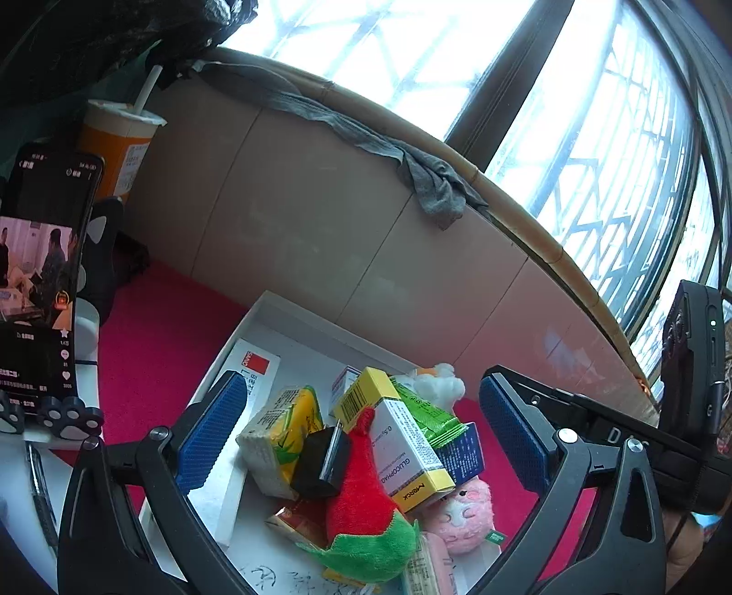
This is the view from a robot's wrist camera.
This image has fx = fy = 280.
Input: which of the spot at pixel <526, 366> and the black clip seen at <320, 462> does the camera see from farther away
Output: The spot at pixel <526, 366>.
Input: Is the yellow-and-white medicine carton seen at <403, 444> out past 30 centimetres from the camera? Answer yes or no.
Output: No.
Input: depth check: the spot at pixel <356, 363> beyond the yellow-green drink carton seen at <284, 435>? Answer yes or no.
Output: Yes.
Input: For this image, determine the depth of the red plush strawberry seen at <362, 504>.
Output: About 12.5 centimetres.
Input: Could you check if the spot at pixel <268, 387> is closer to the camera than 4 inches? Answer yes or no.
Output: No.
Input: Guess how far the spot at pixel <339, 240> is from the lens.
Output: About 31.6 centimetres.
